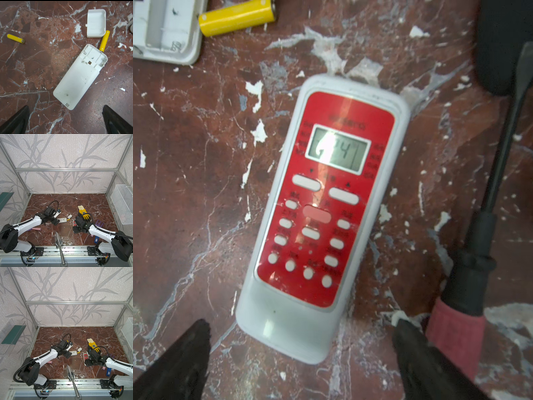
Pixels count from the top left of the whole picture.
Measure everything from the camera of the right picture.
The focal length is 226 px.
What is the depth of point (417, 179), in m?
0.117
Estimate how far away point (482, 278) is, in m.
0.097
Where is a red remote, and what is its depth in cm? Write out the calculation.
Location: (320, 222)
Endpoints: (280, 350), (360, 84)
Size in the image = √((360 - 280)² + (350 - 84)²) = 278 px
Actual size ≈ 13.1 cm
Distance = focal length · actual size / size in the image = 226 · 13.1 / 278 = 10.6 cm
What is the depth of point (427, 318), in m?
0.119
